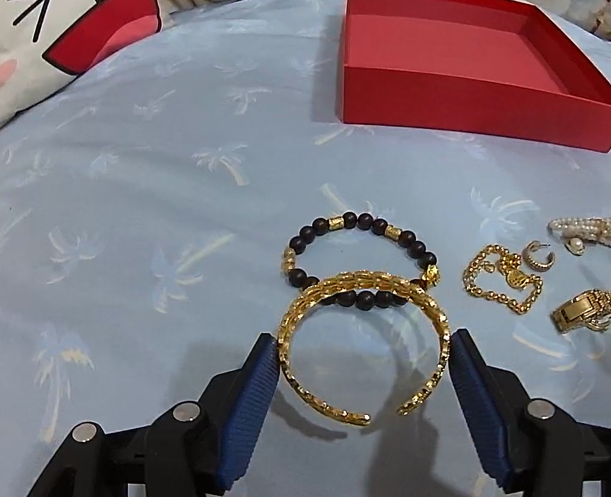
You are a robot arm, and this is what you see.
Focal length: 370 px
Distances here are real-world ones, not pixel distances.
The distance of the spot at pixel x=264, y=134 from the spot at pixel x=110, y=363 is about 180 mm.
The distance of the spot at pixel x=465, y=460 from the spot at pixel x=249, y=26 is about 458 mm.
The distance of the spot at pixel x=503, y=141 from the spot at pixel x=364, y=70 is about 119 mm.
The estimated depth of the spot at pixel x=264, y=134 from the camera is 253 mm.
The distance between the lens and the spot at pixel x=465, y=460 is 109 mm.
In camera coordinates, the spot at pixel x=249, y=26 has a depth of 386 mm.
The range from the camera to the spot at pixel x=110, y=363 is 141 mm.
